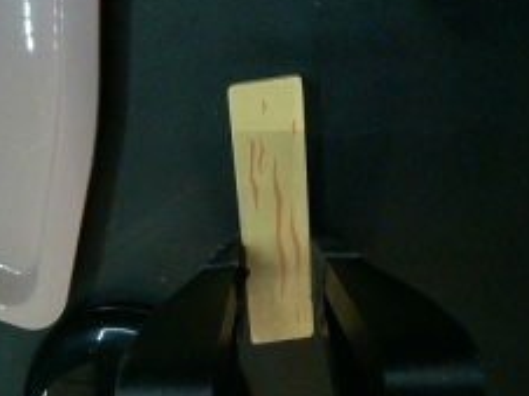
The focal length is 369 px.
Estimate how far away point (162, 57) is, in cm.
12.5
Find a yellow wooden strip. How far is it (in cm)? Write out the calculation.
Position in the image: (277, 205)
Opposite edges: (240, 213), (307, 207)
Size in the image = sqrt((307 - 240)^2 + (213 - 207)^2) = 67 px
Actual size ≈ 2.3 cm
Distance from the camera = focal length * actual size / size in the image = 369 * 2.3 / 67 = 12.7 cm
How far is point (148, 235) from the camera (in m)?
0.143
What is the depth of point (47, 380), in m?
0.151
